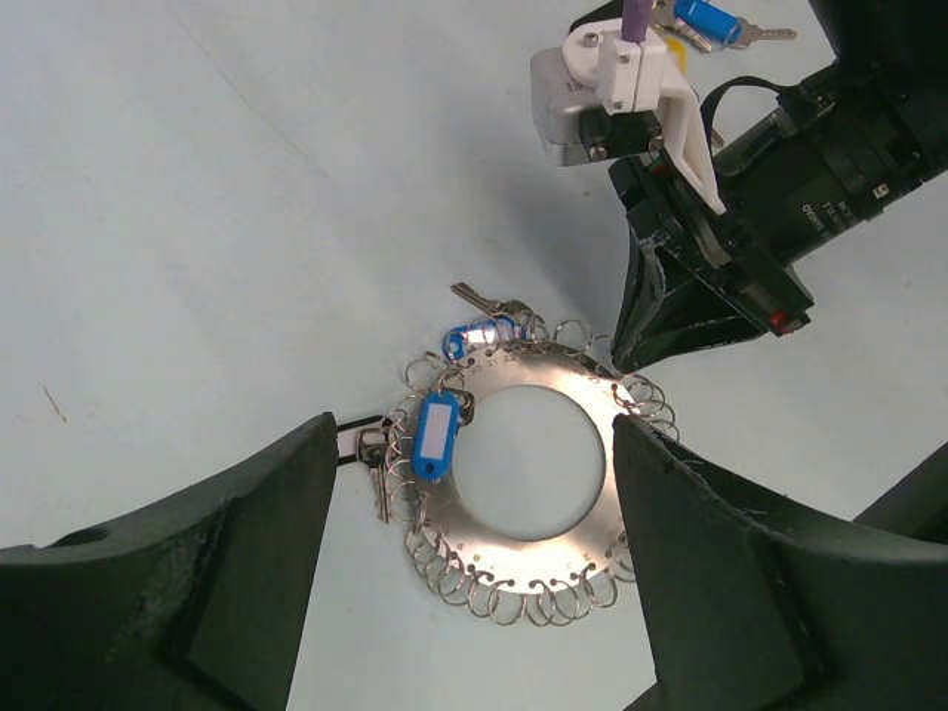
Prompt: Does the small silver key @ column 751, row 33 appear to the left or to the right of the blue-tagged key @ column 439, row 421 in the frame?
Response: right

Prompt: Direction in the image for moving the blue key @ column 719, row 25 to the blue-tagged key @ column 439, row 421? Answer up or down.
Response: down

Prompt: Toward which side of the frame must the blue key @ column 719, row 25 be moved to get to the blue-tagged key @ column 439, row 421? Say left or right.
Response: left

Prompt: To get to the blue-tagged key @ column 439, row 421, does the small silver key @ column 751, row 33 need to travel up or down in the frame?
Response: down

